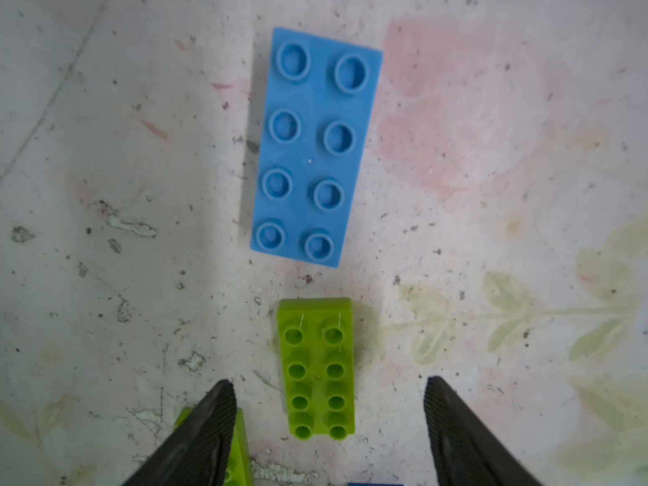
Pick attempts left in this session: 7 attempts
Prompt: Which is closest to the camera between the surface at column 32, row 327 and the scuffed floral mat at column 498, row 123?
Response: scuffed floral mat at column 498, row 123

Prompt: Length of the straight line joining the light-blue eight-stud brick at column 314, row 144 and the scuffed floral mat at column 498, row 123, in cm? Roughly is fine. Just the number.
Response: 7

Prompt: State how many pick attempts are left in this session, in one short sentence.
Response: There are 7 attempts left.

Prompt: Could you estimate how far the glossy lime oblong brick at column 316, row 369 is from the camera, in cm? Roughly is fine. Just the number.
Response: 12

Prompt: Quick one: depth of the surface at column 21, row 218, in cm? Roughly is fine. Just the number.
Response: 12

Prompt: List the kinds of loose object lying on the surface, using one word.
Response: Bricks

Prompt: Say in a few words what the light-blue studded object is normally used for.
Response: building and stacking in play

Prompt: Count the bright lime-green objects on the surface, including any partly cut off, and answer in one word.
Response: Two

